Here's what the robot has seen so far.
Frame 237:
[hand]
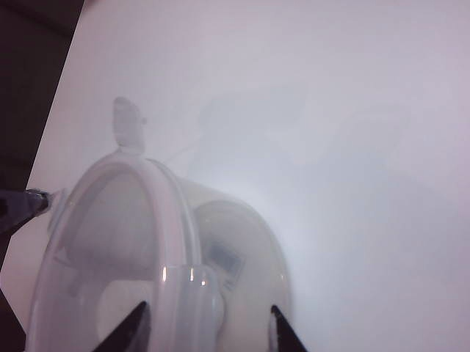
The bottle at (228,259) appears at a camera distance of 20.9 cm.
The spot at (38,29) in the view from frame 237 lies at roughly 234.8 cm from the camera.
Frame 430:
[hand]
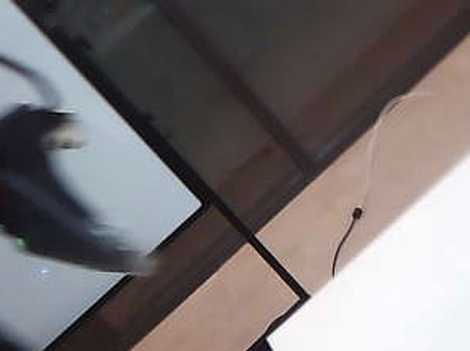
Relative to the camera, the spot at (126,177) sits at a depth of 145.5 cm.
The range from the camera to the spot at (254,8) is 271.9 cm.
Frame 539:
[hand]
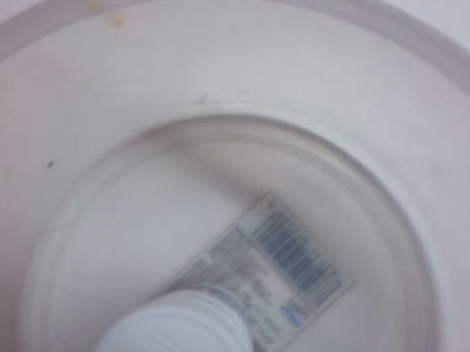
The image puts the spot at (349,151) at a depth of 15.6 cm.
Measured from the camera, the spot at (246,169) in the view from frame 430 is 288.0 cm away.
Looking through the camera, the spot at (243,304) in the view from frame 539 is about 15.0 cm away.
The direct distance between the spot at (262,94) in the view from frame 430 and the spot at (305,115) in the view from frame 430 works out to 19.5 cm.
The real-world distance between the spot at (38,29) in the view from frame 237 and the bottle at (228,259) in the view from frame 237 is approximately 277.7 cm.
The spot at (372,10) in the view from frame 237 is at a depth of 18.6 cm.
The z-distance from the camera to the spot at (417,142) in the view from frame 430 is 249.9 cm.
